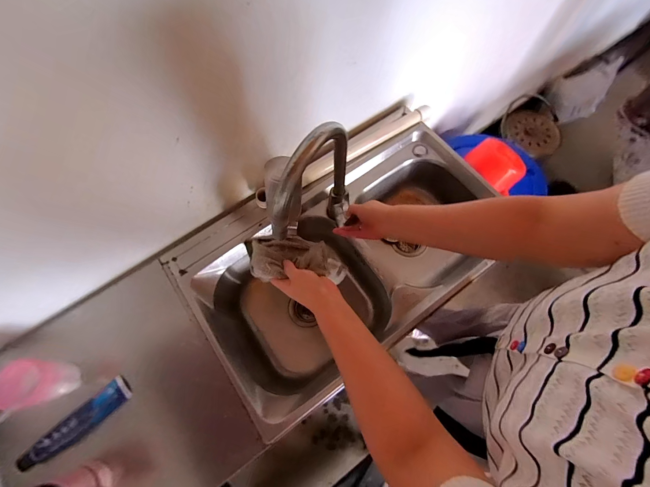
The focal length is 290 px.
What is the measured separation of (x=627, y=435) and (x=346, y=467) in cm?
130.2

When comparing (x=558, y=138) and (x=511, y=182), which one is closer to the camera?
(x=511, y=182)

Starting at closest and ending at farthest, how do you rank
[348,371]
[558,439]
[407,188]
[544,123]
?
[558,439], [348,371], [407,188], [544,123]

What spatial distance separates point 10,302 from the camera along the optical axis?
594mm

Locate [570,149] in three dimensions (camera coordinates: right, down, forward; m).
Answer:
(1.513, -0.582, 1.759)

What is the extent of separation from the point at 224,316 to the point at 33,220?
0.427 metres

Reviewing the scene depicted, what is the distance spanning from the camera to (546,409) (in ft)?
0.730

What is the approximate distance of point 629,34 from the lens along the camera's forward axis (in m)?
1.648

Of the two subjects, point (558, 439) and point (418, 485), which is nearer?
point (558, 439)

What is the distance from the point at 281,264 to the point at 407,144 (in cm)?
52.5

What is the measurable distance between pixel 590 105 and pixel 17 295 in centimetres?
238.6

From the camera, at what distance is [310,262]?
0.496 meters

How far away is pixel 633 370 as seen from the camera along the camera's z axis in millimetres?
194

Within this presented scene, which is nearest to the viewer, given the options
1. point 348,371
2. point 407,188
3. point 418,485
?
point 418,485

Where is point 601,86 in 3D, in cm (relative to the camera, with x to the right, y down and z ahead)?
(141.3, -80.3, 145.6)

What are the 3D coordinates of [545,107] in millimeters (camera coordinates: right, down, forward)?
(1124, -693, 1456)

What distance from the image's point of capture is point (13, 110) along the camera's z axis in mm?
482

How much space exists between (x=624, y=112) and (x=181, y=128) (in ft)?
4.780

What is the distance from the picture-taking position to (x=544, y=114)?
145.9cm

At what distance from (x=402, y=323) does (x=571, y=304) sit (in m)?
0.380

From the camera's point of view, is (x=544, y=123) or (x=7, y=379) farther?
(x=544, y=123)

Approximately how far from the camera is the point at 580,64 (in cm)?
167.4

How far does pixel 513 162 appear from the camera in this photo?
97.9 cm
